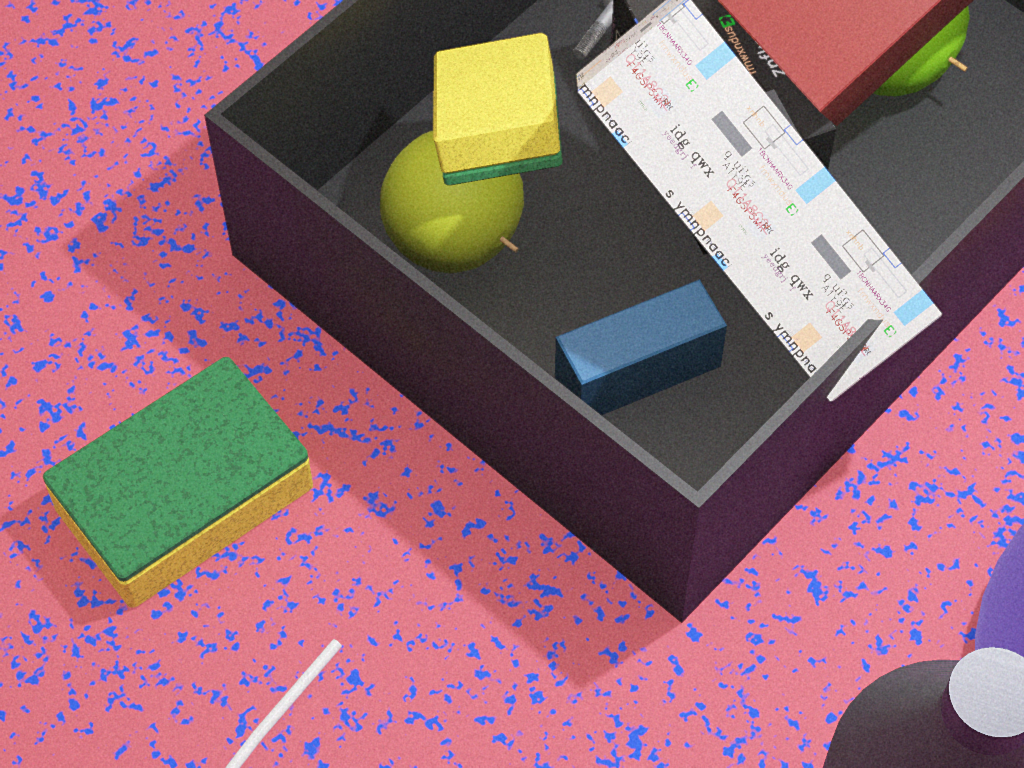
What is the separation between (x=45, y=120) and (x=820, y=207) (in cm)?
43.8

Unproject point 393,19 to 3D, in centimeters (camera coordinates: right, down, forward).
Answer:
(-5.8, -18.0, 114.1)

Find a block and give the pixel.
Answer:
(642, 349)

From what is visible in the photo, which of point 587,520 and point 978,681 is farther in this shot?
point 587,520

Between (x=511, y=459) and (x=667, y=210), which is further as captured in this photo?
(x=667, y=210)

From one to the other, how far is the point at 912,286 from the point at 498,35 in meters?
0.326

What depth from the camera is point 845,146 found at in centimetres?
120.3

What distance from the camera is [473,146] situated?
1.071 meters

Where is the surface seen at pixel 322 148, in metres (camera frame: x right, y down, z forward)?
(-0.096, -0.119, 1.167)

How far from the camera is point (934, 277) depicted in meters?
1.038

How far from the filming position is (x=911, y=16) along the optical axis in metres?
1.071

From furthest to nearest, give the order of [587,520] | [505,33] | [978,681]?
[505,33], [587,520], [978,681]

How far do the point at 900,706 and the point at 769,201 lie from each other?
301 mm

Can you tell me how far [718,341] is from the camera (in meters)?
1.113

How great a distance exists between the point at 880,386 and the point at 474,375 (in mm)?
194

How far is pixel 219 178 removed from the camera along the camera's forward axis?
43.80 inches

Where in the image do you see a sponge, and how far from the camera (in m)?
[496,110], 1.079 m

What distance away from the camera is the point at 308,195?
1048 millimetres

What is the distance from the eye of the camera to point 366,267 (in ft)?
3.459
